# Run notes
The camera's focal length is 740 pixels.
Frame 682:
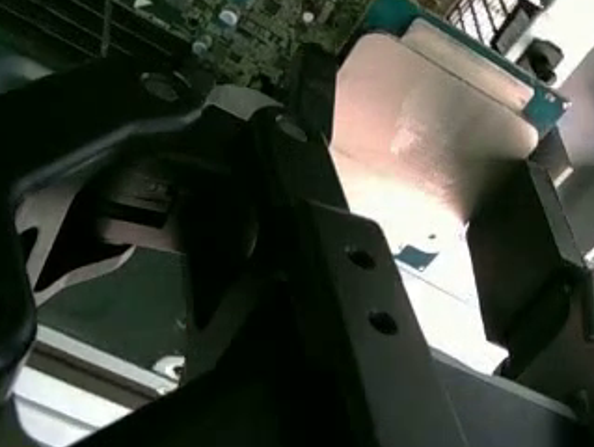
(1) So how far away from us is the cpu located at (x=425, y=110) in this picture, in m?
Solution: Its depth is about 0.141 meters.
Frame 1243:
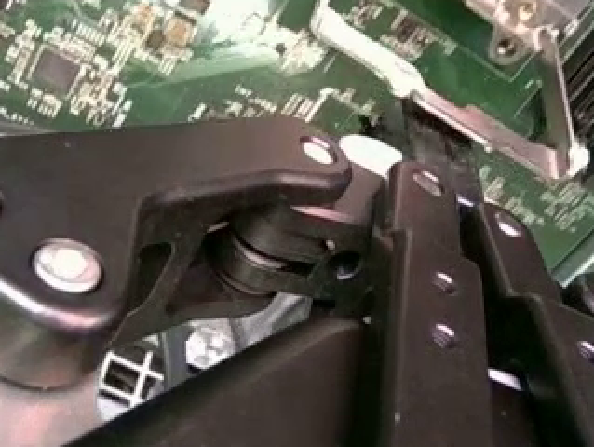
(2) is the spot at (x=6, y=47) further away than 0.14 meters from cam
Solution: Yes.
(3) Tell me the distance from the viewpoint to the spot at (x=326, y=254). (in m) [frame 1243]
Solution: 0.118 meters, roughly.
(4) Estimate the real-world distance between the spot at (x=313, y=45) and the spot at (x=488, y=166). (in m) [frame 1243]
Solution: Somewhere around 0.064 meters.
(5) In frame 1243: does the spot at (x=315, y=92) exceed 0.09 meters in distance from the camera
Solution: Yes.
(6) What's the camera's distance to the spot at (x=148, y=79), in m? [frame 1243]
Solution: The depth is 0.208 meters.
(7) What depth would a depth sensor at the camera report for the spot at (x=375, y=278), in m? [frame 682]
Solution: It's about 0.084 meters away.
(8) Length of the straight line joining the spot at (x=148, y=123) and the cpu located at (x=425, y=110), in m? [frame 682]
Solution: It's about 0.062 meters.
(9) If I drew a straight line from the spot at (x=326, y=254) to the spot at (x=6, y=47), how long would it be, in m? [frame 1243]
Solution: Straight line: 0.132 meters.
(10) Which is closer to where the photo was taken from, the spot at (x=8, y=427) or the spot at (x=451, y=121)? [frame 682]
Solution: Looks like the spot at (x=8, y=427).
